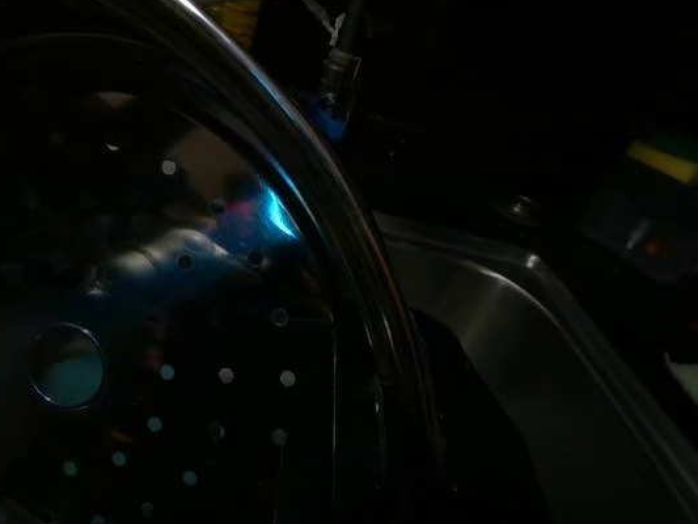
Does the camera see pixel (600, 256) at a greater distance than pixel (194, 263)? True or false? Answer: True
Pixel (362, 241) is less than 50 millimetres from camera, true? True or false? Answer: False
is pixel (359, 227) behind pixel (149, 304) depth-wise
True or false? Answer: False
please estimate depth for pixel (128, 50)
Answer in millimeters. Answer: 106 millimetres
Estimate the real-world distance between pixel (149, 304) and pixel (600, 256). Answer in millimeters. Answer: 561 millimetres
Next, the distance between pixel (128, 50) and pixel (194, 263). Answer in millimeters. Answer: 47 millimetres
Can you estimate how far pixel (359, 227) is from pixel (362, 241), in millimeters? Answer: 2 millimetres
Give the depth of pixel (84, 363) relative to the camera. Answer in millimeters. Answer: 129 millimetres
